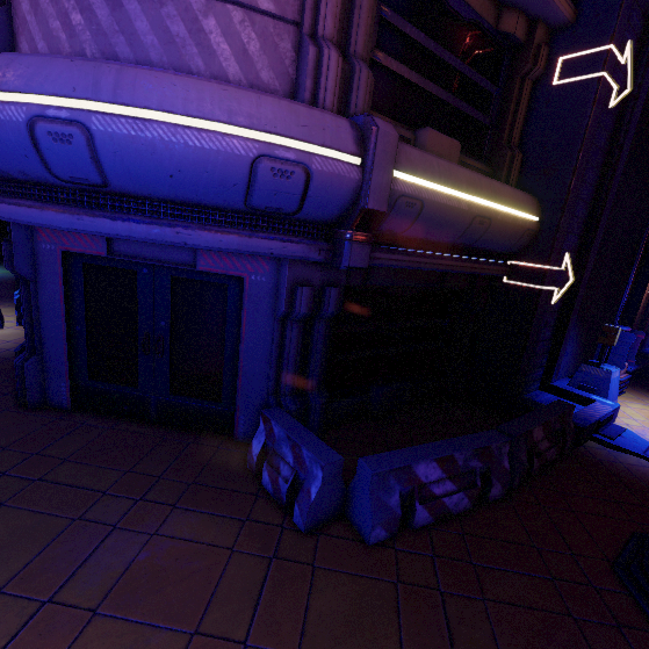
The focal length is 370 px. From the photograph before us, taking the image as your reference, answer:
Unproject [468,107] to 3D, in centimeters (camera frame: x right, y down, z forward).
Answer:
(271, -406, 710)

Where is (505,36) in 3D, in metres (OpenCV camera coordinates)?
(3.39, -5.36, 7.10)

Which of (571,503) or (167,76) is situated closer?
(167,76)

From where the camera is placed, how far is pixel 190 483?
15.8 feet

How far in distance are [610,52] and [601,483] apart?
294 inches

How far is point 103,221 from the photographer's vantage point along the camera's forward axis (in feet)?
13.7

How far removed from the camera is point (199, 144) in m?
3.73

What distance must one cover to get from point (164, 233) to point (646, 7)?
10247mm

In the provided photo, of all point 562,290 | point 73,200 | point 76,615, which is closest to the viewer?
point 76,615

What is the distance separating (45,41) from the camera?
15.3ft

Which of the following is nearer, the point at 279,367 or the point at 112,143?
the point at 112,143

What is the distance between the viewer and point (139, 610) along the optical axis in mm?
3178

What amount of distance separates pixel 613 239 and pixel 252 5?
11.1 meters

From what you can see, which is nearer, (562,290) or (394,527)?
(394,527)

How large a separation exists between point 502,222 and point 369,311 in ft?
9.30

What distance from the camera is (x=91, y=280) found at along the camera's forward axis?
581 centimetres

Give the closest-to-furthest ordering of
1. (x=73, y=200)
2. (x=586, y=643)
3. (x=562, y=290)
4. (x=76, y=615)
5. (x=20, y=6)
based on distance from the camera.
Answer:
1. (x=76, y=615)
2. (x=586, y=643)
3. (x=73, y=200)
4. (x=20, y=6)
5. (x=562, y=290)

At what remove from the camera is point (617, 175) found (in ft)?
27.5

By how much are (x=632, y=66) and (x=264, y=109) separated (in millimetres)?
8738

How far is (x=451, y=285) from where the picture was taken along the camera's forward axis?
7977mm

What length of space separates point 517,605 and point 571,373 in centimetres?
1007

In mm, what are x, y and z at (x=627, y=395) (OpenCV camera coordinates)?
(8971, 2107, 10724)

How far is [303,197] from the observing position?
14.0 feet
